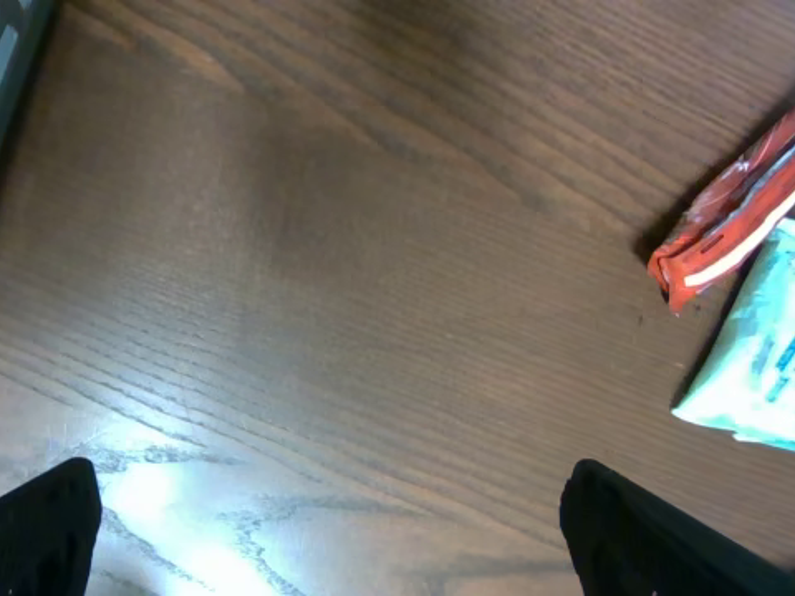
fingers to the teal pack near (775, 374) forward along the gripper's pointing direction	170 millimetres
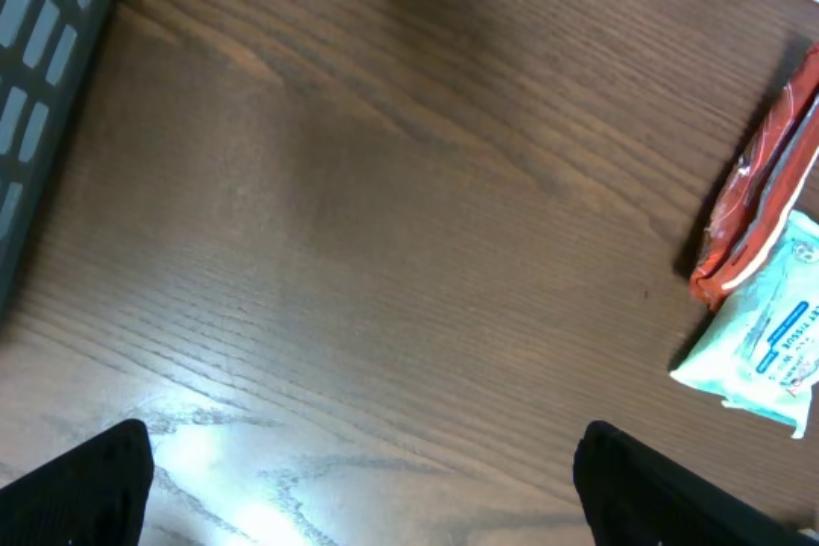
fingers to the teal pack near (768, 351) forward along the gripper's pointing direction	168 millimetres
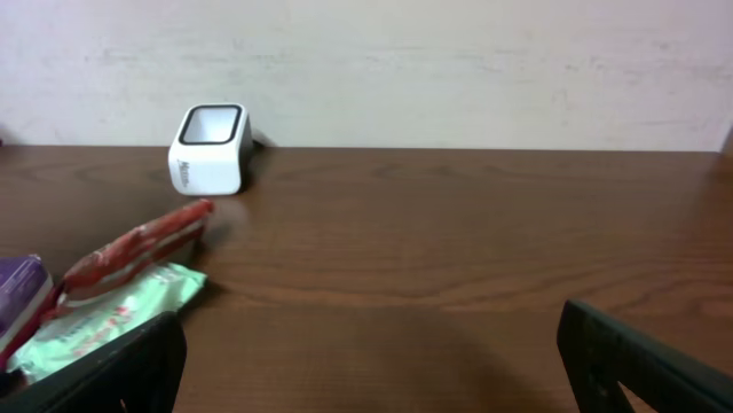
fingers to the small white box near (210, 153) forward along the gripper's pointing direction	365 millimetres
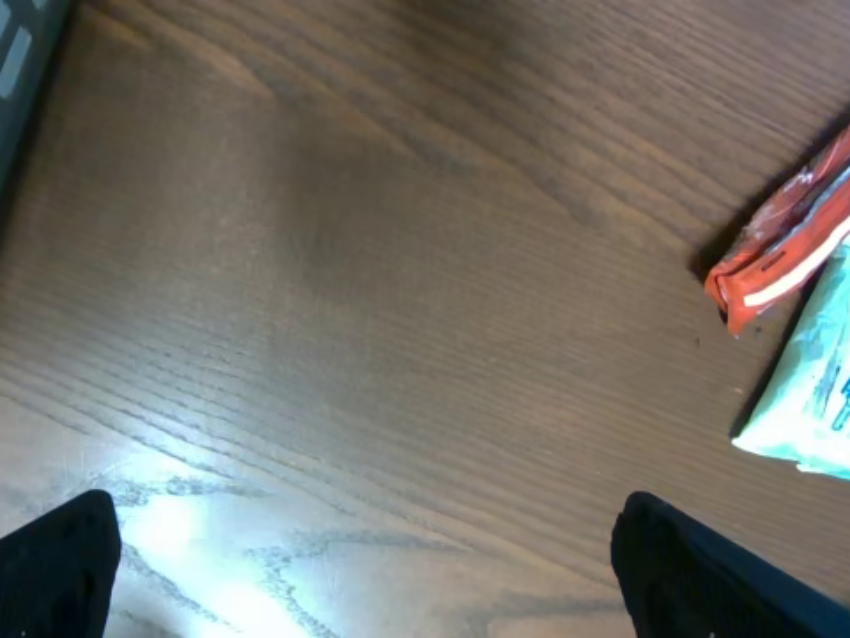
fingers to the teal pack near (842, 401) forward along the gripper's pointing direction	182 millimetres
